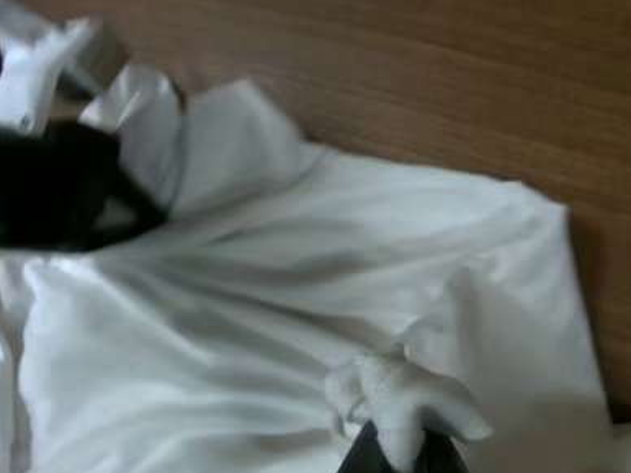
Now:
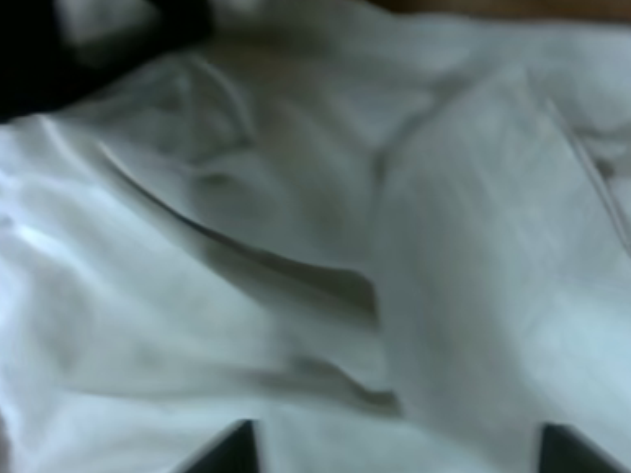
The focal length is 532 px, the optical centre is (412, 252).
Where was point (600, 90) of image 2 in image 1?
[420, 183]
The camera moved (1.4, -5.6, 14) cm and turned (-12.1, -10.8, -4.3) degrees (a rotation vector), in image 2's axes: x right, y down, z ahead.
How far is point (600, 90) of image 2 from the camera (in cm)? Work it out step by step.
Match in image 1: (420, 183)
Lens distortion: small
With the camera's turn undone = (420, 183) rotated by (12.1, 10.8, 4.3) degrees = (535, 65)
Disparity in x = 535 − 600 = -65 px
Pixels from centre = 535 − 412 = 123 px
Depth = (focal length × move right − pixels from centre × move ahead) / disparity = (532 × 1.4 − 123 × 14) / (-65) = (744.8 − 1722) / (-65) = -977.2 / (-65) = 15.0 cm
